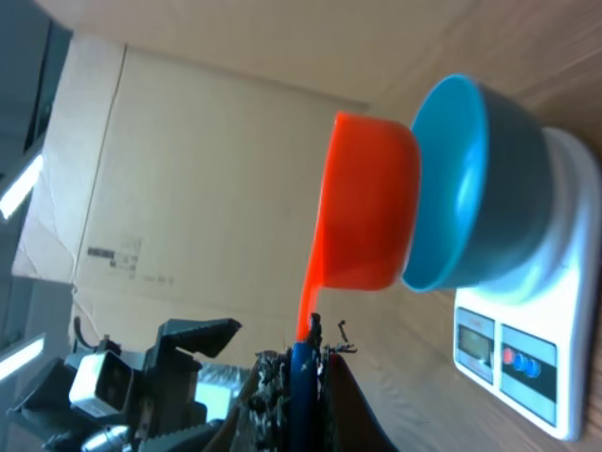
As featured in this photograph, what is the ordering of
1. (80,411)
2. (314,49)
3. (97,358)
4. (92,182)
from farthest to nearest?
(92,182)
(314,49)
(80,411)
(97,358)

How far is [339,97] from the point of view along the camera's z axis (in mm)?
1066

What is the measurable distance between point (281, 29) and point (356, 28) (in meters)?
0.151

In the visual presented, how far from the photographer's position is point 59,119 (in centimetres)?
108.0

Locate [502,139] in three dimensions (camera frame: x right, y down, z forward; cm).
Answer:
(12.0, -5.1, 23.7)

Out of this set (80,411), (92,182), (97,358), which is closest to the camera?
(97,358)

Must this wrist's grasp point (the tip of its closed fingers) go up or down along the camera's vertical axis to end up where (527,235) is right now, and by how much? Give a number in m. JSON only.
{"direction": "up", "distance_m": 0.028}

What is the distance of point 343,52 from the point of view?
0.782 meters

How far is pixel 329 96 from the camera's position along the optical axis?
1.078 metres

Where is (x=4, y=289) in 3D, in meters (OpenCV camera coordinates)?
(-2.482, 0.530, 3.480)

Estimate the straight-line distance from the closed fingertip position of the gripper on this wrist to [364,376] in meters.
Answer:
0.675

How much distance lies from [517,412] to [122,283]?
1.025 metres

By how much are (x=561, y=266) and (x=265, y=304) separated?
36.23 inches

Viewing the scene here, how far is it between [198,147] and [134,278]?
391mm

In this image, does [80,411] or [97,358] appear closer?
[97,358]

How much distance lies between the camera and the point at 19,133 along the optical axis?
132.61 inches

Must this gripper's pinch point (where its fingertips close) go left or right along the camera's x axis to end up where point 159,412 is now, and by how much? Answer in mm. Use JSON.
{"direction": "left", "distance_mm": 133}

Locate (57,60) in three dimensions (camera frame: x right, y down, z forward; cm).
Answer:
(-195.7, -132.6, 331.5)

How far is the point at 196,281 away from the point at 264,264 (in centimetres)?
18.9

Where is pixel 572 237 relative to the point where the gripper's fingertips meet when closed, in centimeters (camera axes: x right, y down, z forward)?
(17.7, -2.7, 16.7)

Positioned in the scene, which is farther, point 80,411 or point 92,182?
point 92,182

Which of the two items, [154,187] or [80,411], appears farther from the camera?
[154,187]

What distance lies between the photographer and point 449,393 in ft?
1.404

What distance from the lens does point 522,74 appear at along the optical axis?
39.4 cm

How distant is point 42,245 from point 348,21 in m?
0.956

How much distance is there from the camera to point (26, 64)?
331.6cm

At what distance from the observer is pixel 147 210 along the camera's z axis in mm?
1101
